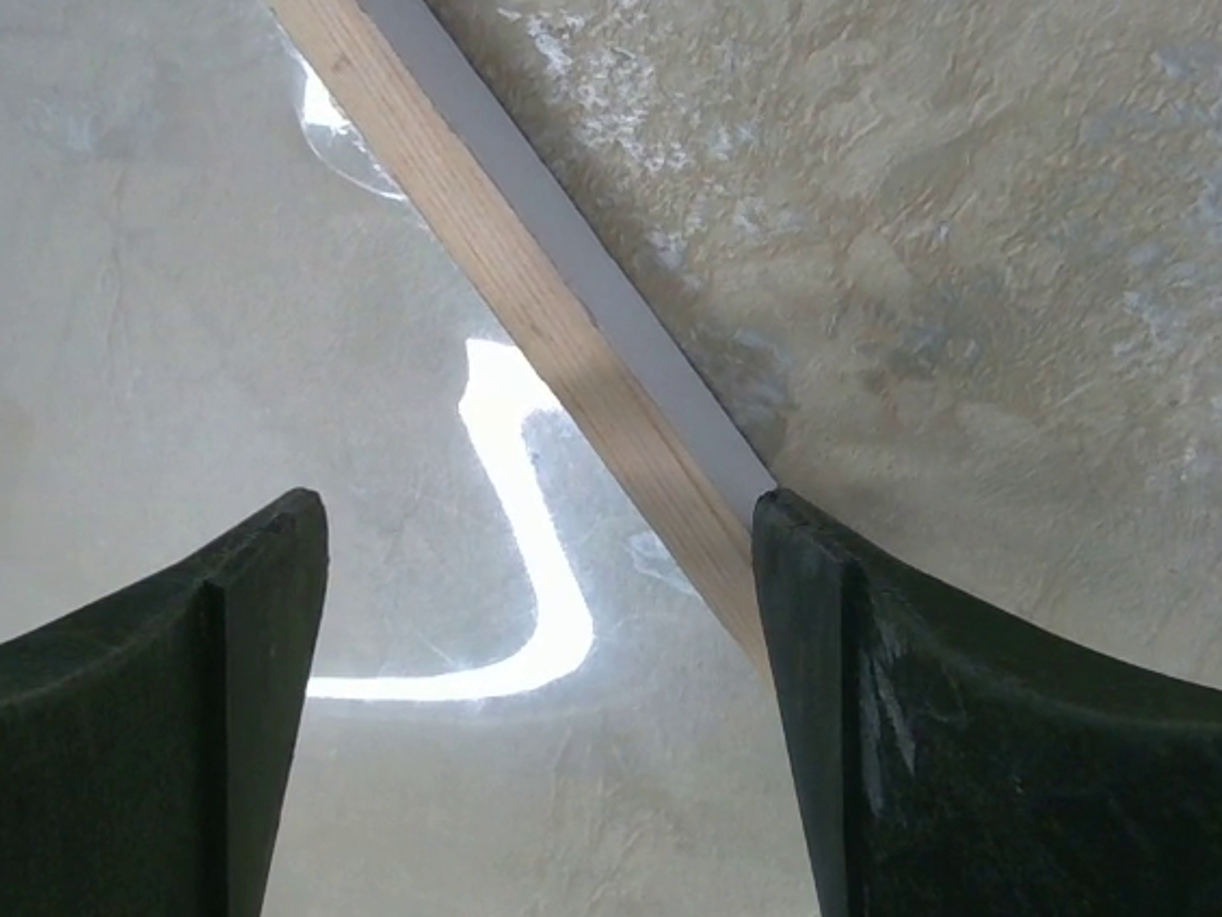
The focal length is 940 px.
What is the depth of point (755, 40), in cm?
14.6
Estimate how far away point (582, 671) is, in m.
0.203
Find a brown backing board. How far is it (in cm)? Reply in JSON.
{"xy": [362, 29], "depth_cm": 15.0}
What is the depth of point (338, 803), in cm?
25.4
